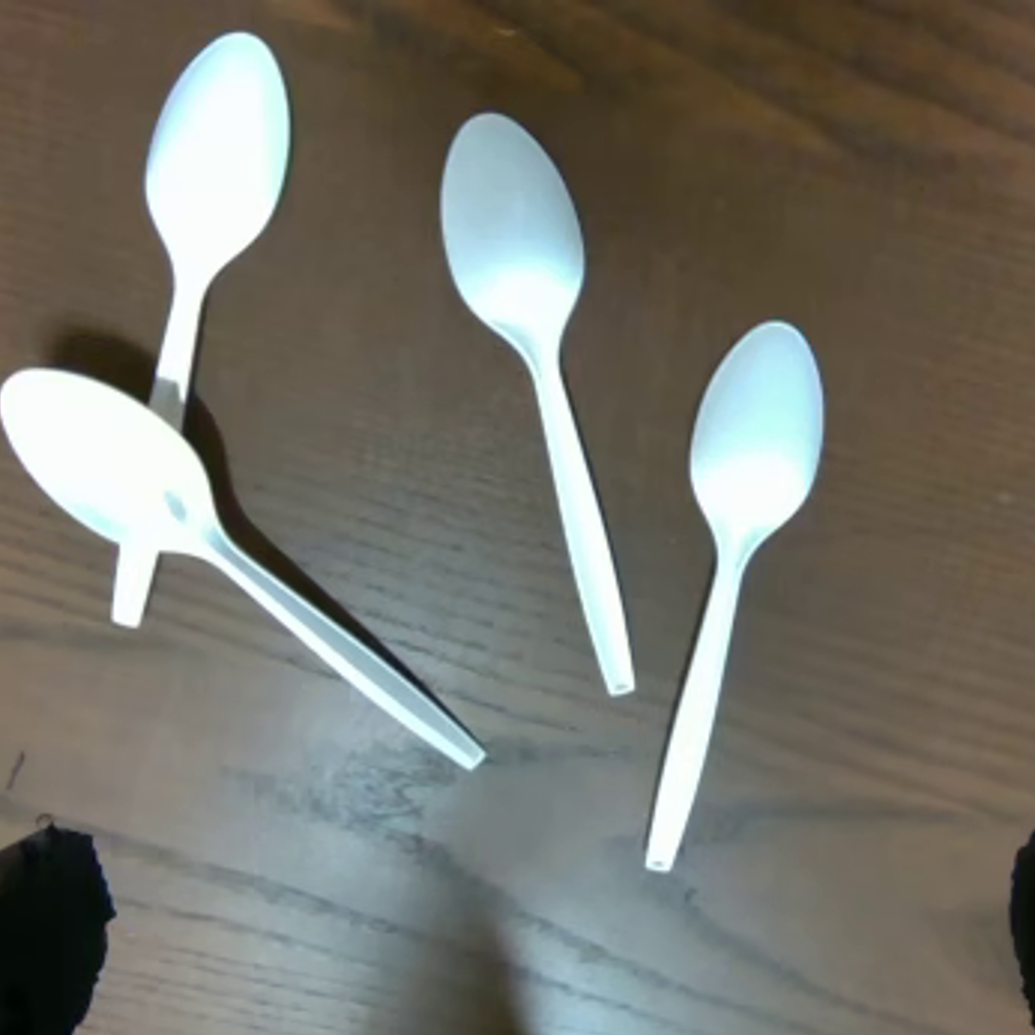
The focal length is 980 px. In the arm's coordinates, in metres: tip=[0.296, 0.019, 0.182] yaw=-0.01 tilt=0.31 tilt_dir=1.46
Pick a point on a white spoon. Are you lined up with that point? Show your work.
White spoon: at (513, 228)
Where the gripper would land: (524, 556)
Gap right in the image ≈ -0.004 m
Gap up in the image ≈ 0.092 m
Image right, in the arm's axes = (cos(yaw), sin(yaw)) = (cos(-0.01), sin(-0.01)) = (1.000, -0.010)
Image up, in the arm's axes = (-sin(yaw), cos(yaw)) = (0.010, 1.000)
Move = gap right * image right + gap up * image up = -0.004 * (1.000, -0.010) + 0.092 * (0.010, 1.000) = (-0.003, 0.092) m
Target = tip + move = (0.296, 0.019) + (-0.003, 0.092) = (0.293, 0.111) m
Length of the move = sqrt((-0.003)^2 + 0.092^2) = 0.092 m
Lined up (within 0.02 m)? 0.092 >= 0.02, so no
